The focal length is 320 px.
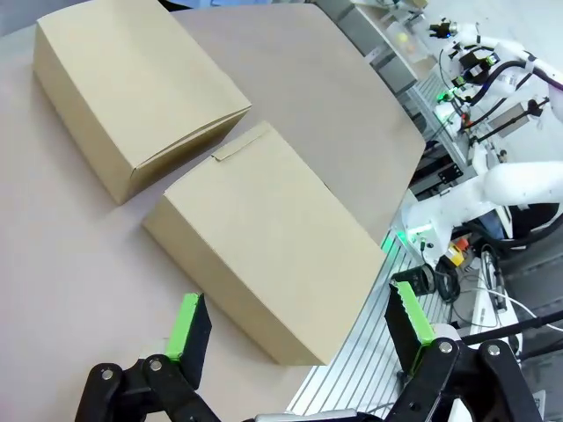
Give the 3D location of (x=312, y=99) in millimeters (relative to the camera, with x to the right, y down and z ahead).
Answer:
(66, -243, 638)

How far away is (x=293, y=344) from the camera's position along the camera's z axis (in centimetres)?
32.3

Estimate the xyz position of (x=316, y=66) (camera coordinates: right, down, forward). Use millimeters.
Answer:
(83, -358, 706)

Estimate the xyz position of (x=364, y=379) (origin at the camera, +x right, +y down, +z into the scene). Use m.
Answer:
(0.186, 0.367, 0.635)

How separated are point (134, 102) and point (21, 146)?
6.01 inches

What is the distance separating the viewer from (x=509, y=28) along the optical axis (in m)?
1.88

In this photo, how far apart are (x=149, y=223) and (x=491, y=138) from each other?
2.87 metres

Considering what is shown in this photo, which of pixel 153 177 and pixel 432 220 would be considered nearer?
pixel 153 177

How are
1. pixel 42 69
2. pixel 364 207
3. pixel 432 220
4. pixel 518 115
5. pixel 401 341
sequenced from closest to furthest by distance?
pixel 401 341 → pixel 42 69 → pixel 364 207 → pixel 432 220 → pixel 518 115

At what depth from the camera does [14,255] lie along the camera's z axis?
240mm

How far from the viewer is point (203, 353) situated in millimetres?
121

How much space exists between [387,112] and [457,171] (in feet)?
4.17

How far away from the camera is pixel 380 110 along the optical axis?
83.0cm

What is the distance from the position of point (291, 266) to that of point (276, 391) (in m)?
0.17

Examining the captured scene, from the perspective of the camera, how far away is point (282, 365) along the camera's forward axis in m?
0.37

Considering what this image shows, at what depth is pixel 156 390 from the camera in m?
0.08

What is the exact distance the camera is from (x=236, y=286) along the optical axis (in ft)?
1.02

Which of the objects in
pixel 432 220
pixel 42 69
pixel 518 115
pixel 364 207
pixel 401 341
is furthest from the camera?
pixel 518 115

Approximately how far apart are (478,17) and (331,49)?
2349 mm

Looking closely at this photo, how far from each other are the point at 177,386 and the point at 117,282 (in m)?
0.26

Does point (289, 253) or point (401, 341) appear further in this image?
point (289, 253)

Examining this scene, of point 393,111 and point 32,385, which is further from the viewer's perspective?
point 393,111

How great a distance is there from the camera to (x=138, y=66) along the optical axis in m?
0.30
